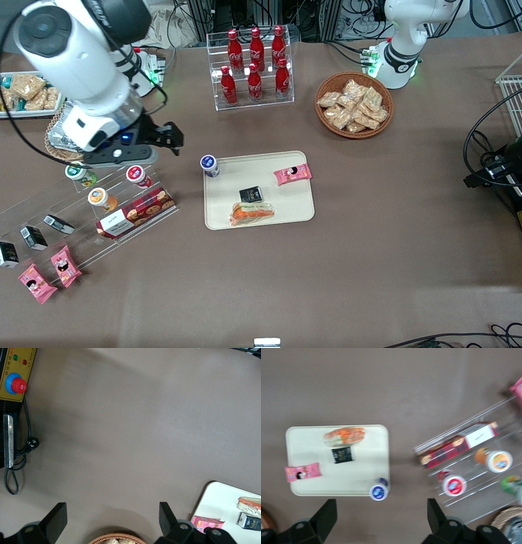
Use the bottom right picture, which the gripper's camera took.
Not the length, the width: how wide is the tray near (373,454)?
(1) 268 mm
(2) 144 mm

(1) 268 mm

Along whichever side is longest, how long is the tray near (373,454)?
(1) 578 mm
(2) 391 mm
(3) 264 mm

(2) 391 mm

